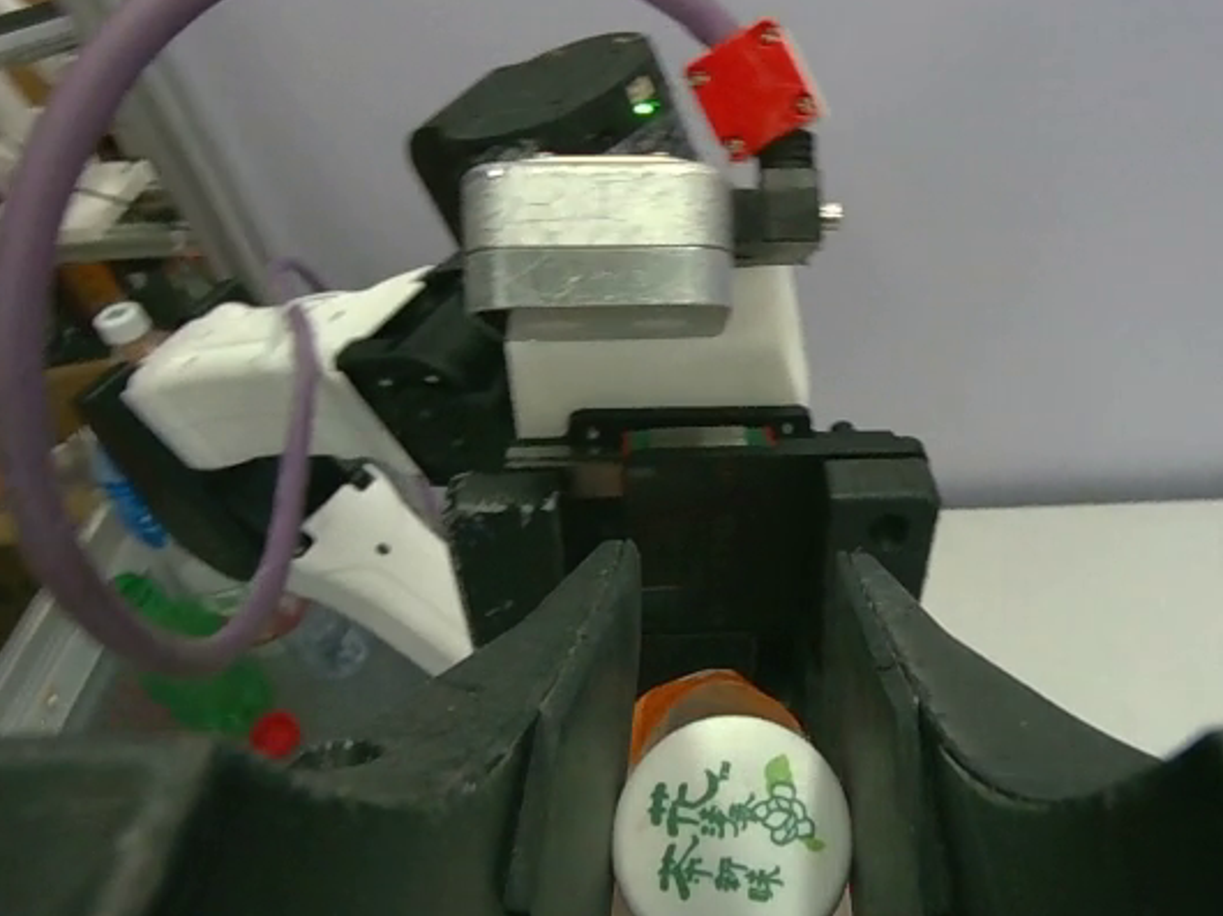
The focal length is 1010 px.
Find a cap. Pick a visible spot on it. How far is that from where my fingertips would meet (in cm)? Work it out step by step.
Where the fingertips would meet: at (734, 571), depth ~ 14.9 cm
Cap: at (730, 824), depth ~ 11.2 cm
Ahead = object depth - fingertip depth = 11.2 - 14.9 = -3.7 cm
Right of the fingertips ~ 0.0 cm
Down from the fingertips ~ 2.4 cm
Distance = sqrt(ahead**2 + right**2 + down**2) = sqrt((-3.7)**2 + 0.0**2 + 2.4**2) = 4.4 cm
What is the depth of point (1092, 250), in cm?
64.3
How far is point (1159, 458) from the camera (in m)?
0.78
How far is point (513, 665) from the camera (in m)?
0.10
